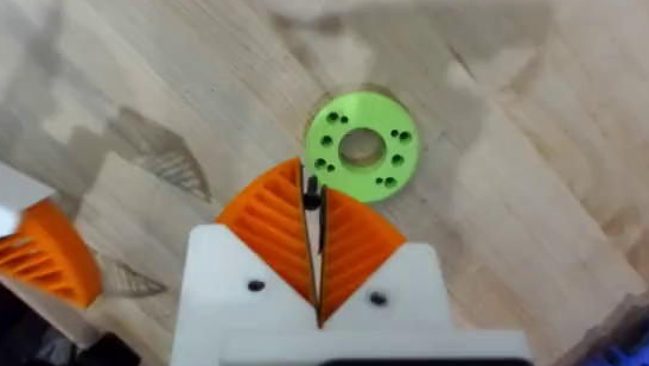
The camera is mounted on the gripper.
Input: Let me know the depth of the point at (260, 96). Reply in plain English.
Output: The point at (260, 96) sits about 347 millimetres away.
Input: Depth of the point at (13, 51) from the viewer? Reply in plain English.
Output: That's 345 millimetres.
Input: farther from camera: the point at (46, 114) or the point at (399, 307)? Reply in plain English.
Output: I think the point at (46, 114).
